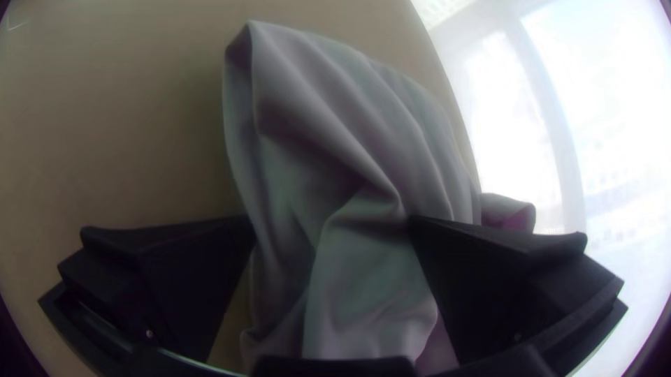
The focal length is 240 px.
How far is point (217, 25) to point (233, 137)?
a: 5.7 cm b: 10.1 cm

b: 10.1 cm

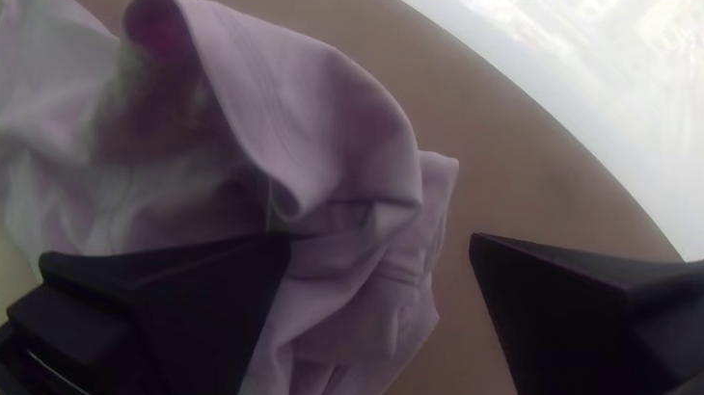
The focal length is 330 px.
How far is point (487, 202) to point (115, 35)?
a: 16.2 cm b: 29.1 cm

b: 29.1 cm

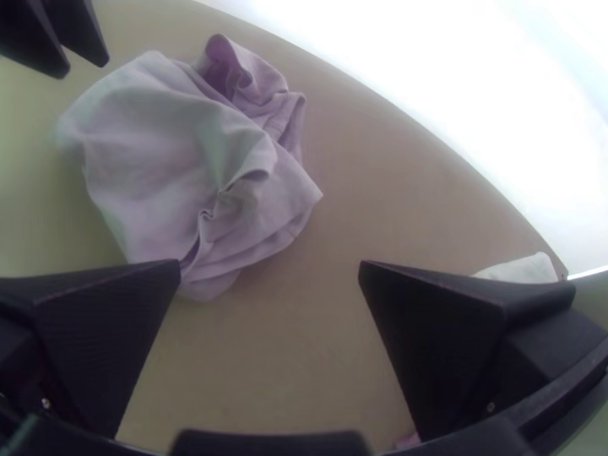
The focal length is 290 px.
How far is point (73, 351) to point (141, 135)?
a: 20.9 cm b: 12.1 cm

a: 20.9 cm

